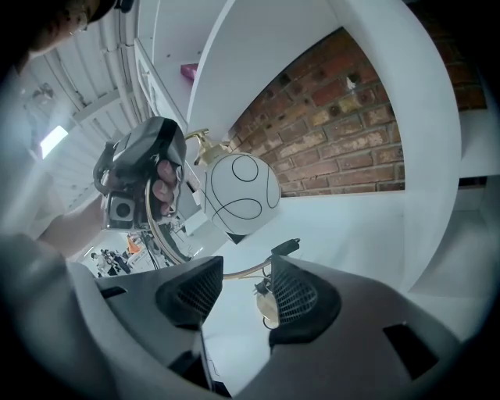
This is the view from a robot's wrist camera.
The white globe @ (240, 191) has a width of 10.9 centimeters.
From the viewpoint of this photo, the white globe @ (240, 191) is 14.1 centimeters away.
